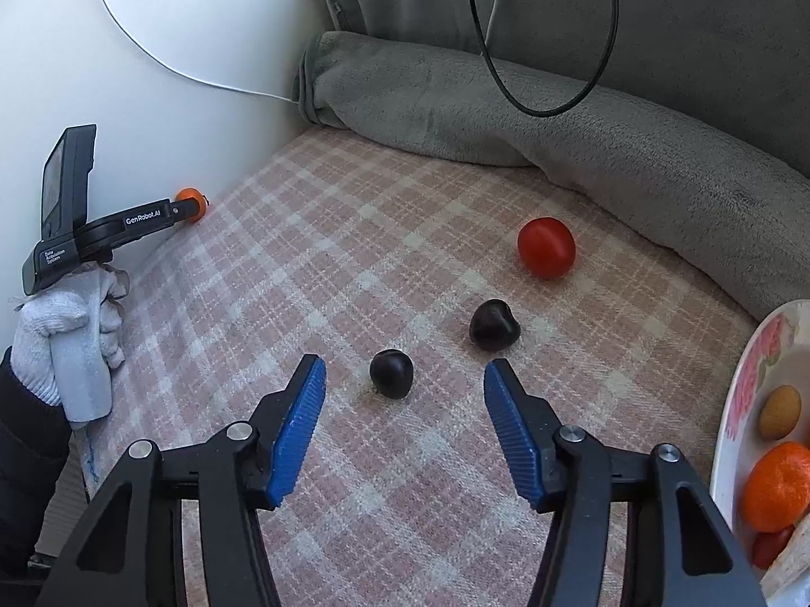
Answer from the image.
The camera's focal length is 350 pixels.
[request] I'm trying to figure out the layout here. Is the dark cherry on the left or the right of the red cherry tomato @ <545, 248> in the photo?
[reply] left
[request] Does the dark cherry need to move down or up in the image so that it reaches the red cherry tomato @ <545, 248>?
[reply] up
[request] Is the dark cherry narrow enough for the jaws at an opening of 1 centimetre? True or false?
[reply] false
